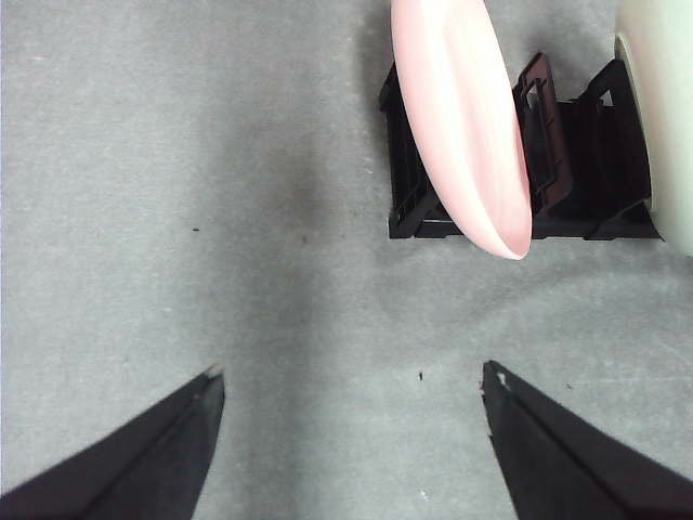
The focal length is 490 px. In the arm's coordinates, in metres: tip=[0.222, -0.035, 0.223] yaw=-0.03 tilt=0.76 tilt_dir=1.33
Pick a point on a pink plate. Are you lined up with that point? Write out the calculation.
Pink plate: pixel (462, 168)
Spot straight below the gripper: (296, 426)
Offset right in the image: about 0.064 m
Offset up in the image: about 0.107 m
Image right, in the arm's axes = (cos(yaw), sin(yaw)) = (cos(-0.03), sin(-0.03)) = (1.000, -0.030)
Image up, in the arm's axes = (-sin(yaw), cos(yaw)) = (0.030, 1.000)
Move = offset right * image right + offset up * image up = 0.064 * (1.000, -0.030) + 0.107 * (0.030, 1.000) = (0.067, 0.105) m
New position = tip + move = (0.222, -0.035) + (0.067, 0.105) = (0.289, 0.070) m
Distance to move = sqrt(0.067^2 + 0.105^2) = 0.125 m
Lined up (within 0.02 m)? 0.125 >= 0.02, so no
